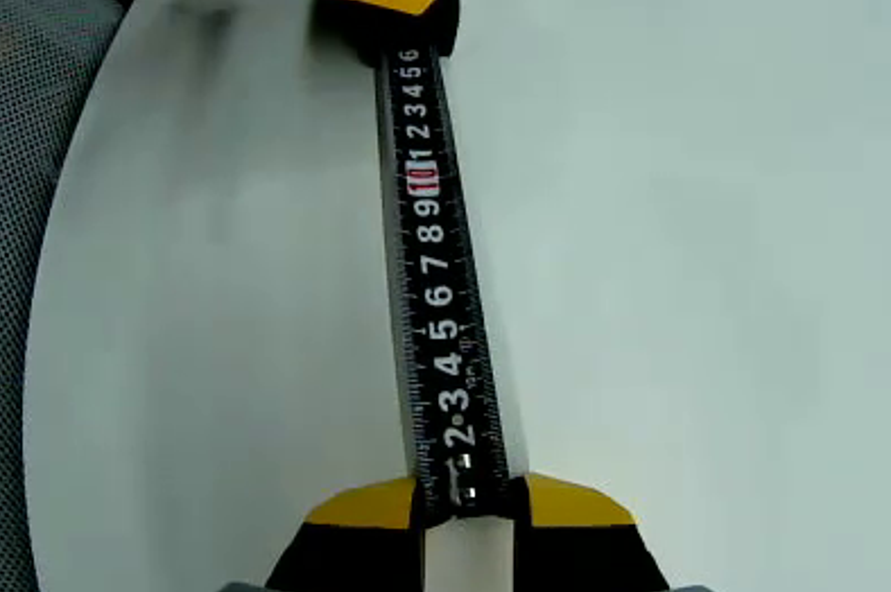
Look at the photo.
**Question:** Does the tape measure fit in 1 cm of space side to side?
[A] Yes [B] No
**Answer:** [B] No

